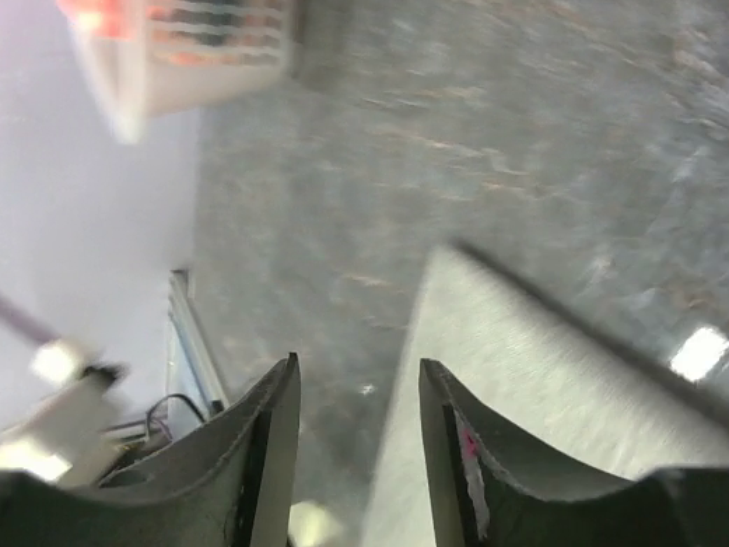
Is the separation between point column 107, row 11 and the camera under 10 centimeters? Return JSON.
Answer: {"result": false}
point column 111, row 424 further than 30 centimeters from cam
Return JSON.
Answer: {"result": false}
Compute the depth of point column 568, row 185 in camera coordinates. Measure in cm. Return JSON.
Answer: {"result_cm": 18.9}
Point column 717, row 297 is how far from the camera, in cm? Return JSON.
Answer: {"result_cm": 15.0}
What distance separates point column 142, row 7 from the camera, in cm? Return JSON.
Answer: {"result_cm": 26.8}
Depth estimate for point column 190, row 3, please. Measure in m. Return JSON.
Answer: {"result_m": 0.285}
